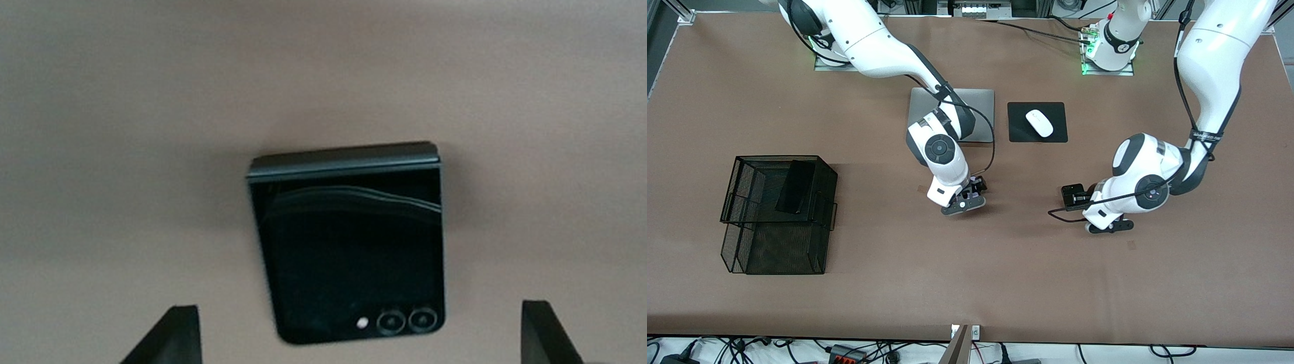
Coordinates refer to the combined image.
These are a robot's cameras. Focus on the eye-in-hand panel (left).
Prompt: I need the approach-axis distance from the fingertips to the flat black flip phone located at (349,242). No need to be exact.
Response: About 5 cm

